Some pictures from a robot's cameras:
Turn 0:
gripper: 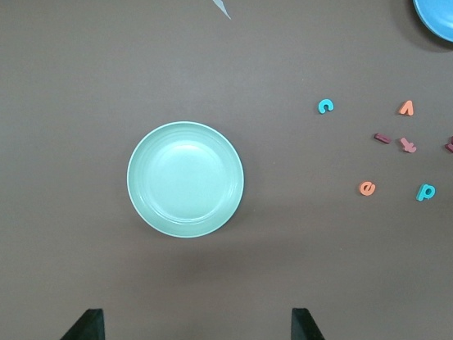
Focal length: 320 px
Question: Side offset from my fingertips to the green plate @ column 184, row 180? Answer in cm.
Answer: left by 5.0 centimeters

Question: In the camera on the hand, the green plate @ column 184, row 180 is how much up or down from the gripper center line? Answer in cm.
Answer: up by 5.3 centimeters

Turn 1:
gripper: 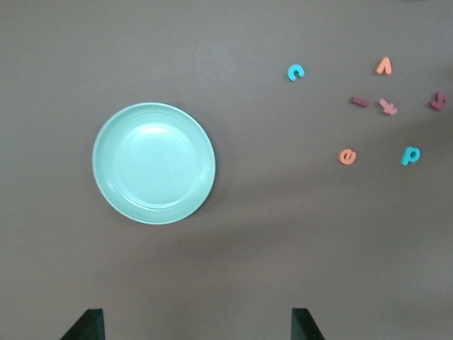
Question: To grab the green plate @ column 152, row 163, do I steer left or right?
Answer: left

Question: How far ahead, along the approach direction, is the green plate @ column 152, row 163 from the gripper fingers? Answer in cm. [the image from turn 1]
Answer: ~37.5 centimeters

